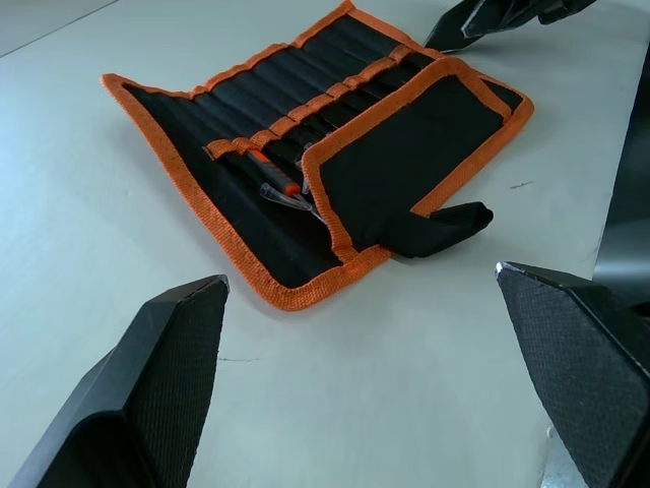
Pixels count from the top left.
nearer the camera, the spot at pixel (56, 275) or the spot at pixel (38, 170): the spot at pixel (56, 275)
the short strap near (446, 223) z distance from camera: 18.3 cm
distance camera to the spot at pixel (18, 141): 21.8 cm
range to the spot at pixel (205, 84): 24.6 cm
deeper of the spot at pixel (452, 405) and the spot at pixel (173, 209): the spot at pixel (173, 209)
